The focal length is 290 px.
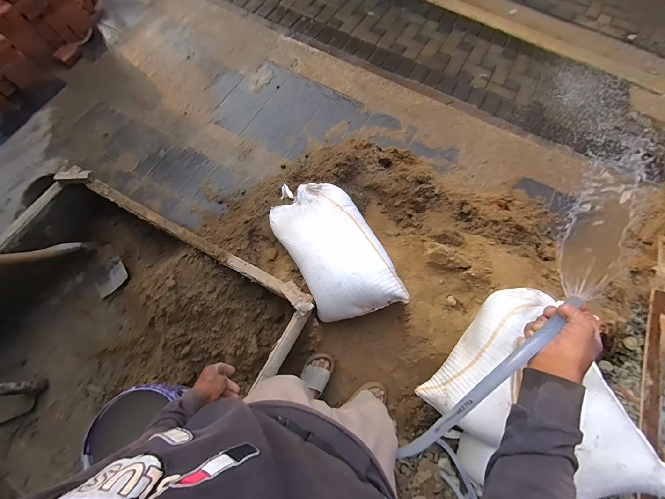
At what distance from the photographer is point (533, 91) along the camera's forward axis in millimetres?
1904

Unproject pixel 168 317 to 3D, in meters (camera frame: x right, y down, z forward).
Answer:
(-0.619, 0.258, 1.109)

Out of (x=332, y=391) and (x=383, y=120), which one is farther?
(x=383, y=120)

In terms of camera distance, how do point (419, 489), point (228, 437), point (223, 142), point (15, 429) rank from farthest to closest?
point (223, 142)
point (15, 429)
point (419, 489)
point (228, 437)

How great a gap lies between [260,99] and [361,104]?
61.9 centimetres

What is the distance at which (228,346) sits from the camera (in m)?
1.18

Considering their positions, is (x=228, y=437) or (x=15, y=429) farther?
(x=15, y=429)

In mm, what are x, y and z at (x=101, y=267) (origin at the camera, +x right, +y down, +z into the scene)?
(-1161, 94, 1475)

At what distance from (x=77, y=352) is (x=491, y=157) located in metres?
2.37

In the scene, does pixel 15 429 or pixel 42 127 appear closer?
pixel 15 429

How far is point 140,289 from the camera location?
4.053ft

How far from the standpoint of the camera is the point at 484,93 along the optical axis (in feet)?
6.21

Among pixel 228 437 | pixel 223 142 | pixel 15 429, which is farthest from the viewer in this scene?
pixel 223 142

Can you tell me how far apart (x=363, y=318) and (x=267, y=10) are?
7.354 ft

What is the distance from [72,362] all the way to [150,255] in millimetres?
586

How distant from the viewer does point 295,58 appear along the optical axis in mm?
1921

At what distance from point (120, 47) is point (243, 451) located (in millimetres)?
2589

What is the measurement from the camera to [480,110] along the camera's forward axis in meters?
1.85

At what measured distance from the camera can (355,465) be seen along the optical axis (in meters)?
0.40

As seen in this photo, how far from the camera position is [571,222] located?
1.909ft

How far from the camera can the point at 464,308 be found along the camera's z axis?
3.616 ft

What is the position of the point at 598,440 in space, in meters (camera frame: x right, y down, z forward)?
(0.817, 0.587, 0.901)

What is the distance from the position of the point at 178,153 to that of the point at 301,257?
1.10m
